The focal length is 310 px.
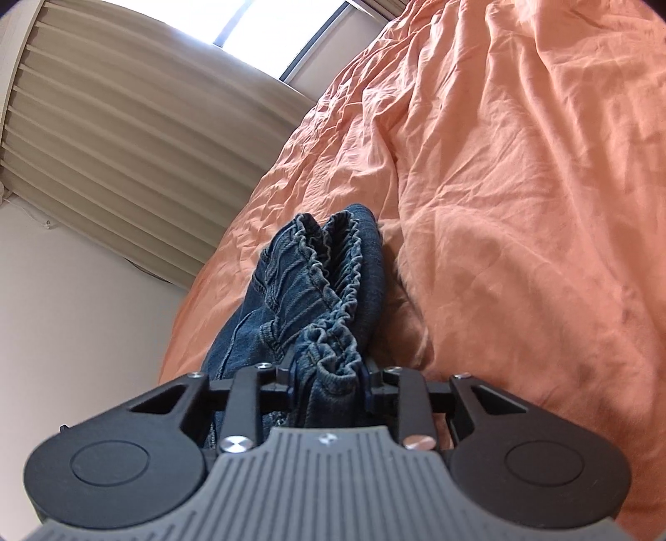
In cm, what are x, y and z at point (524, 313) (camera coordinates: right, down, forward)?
(7.6, 1.3, 10.3)

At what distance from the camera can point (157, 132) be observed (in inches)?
49.16

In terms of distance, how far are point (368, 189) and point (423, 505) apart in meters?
0.264

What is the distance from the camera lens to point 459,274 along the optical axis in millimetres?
139

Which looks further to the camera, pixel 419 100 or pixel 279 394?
pixel 419 100

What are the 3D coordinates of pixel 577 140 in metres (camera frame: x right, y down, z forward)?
(0.123, -0.070, 0.105)

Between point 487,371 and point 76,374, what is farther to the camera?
point 76,374

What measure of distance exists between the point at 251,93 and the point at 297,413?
1.458 metres

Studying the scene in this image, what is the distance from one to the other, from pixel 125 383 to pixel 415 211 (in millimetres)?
1540

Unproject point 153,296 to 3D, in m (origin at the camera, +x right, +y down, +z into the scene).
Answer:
(-1.076, 0.095, 1.661)

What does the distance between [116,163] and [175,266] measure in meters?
0.737

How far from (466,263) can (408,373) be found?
0.071 m

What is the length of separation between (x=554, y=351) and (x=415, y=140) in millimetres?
218

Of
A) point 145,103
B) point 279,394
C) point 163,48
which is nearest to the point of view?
point 279,394

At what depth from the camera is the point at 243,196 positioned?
1.507 m

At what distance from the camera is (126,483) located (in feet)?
0.124

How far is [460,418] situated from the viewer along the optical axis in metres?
0.071

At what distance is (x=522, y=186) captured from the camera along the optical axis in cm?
13.2

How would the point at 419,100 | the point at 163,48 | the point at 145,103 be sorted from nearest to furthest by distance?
the point at 419,100 < the point at 163,48 < the point at 145,103

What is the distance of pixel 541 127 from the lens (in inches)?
5.20

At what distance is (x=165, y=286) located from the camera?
177.7 centimetres

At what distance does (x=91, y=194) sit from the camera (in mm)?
1383

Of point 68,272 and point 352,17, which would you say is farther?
point 68,272
